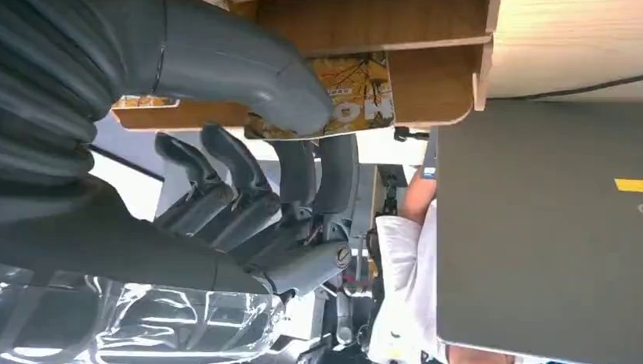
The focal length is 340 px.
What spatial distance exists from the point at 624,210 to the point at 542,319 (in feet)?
0.38

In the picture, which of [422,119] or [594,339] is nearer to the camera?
[422,119]

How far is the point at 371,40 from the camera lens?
0.441ft

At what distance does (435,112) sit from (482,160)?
7.20 inches

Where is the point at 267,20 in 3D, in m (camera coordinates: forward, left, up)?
(0.152, 0.024, 0.073)

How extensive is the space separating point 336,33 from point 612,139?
0.29 meters

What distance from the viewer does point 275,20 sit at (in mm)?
151

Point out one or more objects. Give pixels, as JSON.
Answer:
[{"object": "yellow patterned card", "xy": [360, 91]}]

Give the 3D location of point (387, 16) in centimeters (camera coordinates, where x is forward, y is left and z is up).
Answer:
(13.6, -2.6, 6.7)

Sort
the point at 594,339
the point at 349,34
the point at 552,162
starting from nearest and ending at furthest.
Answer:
the point at 349,34 < the point at 594,339 < the point at 552,162

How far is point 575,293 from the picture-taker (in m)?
0.23

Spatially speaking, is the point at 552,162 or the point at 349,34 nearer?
the point at 349,34

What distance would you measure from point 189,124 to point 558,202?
279mm

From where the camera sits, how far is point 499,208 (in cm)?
27.4

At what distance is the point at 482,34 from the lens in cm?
12.3

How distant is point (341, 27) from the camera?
0.458 feet

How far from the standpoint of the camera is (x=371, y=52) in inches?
5.36

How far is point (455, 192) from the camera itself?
289mm
